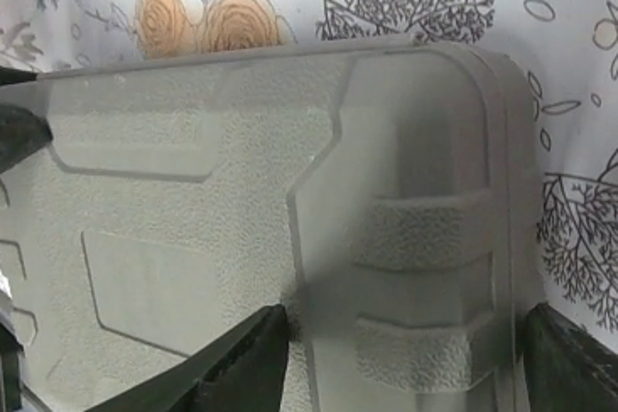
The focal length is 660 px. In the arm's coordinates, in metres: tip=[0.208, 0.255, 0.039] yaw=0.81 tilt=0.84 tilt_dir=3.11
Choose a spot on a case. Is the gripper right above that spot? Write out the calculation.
Case: at (284, 230)
Where the gripper would land: (404, 319)
Offset right in the image ~ -0.020 m
Offset up in the image ~ 0.021 m
Image right, in the arm's axes = (cos(yaw), sin(yaw)) = (cos(0.81), sin(0.81)) = (0.689, 0.724)
Image up, in the arm's axes = (-sin(yaw), cos(yaw)) = (-0.724, 0.689)
Move = offset right * image right + offset up * image up = -0.020 * (0.689, 0.724) + 0.021 * (-0.724, 0.689) = (-0.029, 0.000) m
Goal = tip + move = (0.208, 0.255) + (-0.029, 0.000) = (0.179, 0.255) m
Length of the move = sqrt((-0.029)**2 + 0.000**2) = 0.029 m
Lined up (within 0.02 m)? 0.029 >= 0.02, so no
